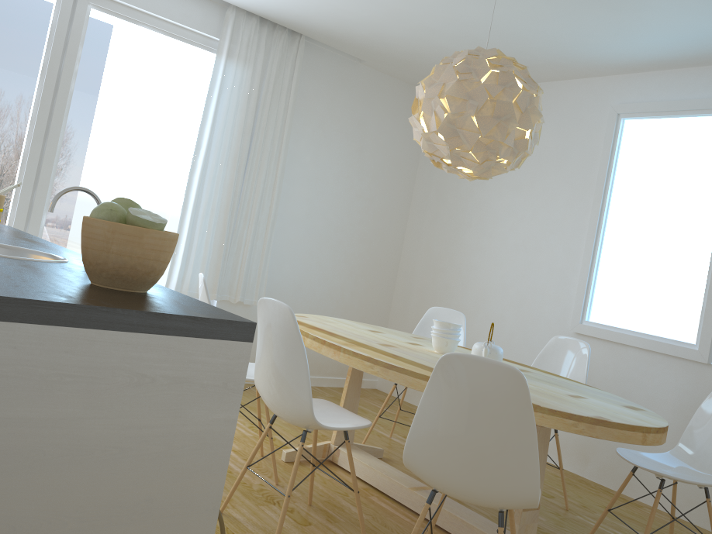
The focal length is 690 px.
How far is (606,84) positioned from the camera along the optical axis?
473 cm

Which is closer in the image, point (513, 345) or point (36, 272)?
point (36, 272)

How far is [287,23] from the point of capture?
4.96 meters

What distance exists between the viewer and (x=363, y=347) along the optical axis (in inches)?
121

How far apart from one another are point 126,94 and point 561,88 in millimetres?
3118

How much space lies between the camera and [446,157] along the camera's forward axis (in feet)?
10.4

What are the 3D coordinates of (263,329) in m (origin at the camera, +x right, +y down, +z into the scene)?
(-0.36, 0.24, 2.69)

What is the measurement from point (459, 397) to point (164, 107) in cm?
352

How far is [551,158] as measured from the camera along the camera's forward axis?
16.5ft

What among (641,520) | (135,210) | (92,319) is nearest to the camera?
(92,319)

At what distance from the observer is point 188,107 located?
4.88 m

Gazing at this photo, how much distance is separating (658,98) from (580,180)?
2.42 ft

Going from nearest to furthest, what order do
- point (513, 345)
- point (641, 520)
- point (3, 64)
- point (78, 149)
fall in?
1. point (641, 520)
2. point (3, 64)
3. point (78, 149)
4. point (513, 345)

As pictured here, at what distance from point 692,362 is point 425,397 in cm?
260

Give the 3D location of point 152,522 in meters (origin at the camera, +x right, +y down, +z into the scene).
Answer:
(-0.37, 0.47, 1.30)

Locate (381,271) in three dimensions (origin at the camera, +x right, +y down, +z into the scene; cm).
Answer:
(22, 4, 604)

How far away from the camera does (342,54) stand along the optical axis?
5488 mm

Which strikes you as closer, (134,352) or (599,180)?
(134,352)

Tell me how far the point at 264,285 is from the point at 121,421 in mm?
4029

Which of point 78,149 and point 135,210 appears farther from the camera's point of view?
point 78,149

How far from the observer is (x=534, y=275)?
5002 millimetres

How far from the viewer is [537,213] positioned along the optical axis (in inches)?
199

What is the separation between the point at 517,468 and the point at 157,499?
1133 millimetres
